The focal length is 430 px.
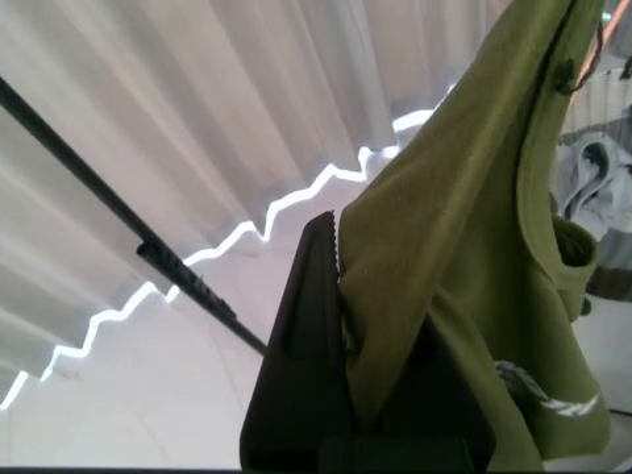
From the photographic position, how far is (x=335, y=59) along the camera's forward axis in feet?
4.196

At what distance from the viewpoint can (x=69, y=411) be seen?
137.8 cm

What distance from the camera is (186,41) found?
1070mm

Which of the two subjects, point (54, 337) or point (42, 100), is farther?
point (54, 337)

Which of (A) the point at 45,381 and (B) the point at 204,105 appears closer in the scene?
(B) the point at 204,105

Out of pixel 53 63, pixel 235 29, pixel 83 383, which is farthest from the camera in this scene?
pixel 83 383

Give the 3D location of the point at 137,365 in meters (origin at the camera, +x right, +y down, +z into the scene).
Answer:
(-0.599, 0.433, 1.403)

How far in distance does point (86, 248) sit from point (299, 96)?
82.6 cm

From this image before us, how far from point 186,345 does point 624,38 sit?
6.022 feet

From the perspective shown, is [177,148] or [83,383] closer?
[177,148]

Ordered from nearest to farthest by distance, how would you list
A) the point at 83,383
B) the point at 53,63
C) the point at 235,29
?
the point at 53,63
the point at 235,29
the point at 83,383

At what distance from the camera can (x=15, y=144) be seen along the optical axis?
1032mm

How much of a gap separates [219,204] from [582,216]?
106.8cm

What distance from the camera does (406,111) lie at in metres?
1.584

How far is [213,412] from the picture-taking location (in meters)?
1.231

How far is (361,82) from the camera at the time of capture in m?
1.368

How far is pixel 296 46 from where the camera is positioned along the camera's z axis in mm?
1196

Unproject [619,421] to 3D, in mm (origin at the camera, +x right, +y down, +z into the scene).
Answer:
(514, 314, 726)

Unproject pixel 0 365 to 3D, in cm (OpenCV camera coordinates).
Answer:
(-108.5, 44.3, 141.2)

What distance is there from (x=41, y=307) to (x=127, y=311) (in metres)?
0.275

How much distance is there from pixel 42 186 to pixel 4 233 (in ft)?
0.618

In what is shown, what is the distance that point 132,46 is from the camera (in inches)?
39.92

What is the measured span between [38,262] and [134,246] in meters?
0.282
